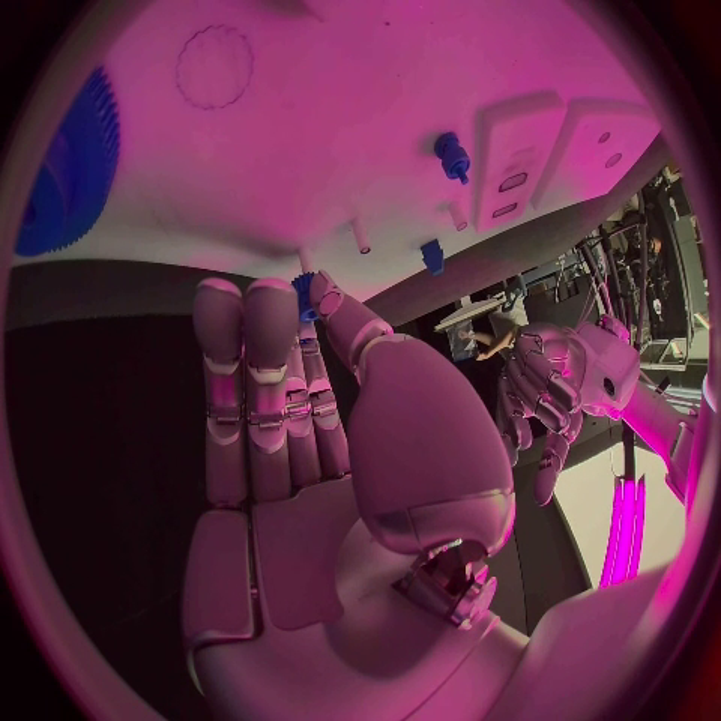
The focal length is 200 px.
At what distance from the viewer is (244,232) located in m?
0.089

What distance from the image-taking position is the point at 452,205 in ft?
0.397

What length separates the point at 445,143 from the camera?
70 mm

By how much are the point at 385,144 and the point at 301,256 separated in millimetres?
79

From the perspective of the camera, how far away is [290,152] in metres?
0.061

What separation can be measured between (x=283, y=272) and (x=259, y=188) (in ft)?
0.238

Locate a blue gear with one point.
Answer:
(66, 167)

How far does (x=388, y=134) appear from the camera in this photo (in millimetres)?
65

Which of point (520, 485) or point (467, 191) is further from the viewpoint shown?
point (520, 485)

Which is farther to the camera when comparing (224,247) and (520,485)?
(520,485)

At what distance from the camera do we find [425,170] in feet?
0.292

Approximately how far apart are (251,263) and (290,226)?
37 mm

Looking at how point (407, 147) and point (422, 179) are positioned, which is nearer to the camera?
point (407, 147)

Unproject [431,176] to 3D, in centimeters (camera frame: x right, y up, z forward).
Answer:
(4.4, 8.5, 9.4)

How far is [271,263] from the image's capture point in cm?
12.6

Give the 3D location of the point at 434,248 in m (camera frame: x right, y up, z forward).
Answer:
(0.074, 0.083, 0.168)

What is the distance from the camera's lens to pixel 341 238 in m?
0.129

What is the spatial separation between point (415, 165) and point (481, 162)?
0.142 ft
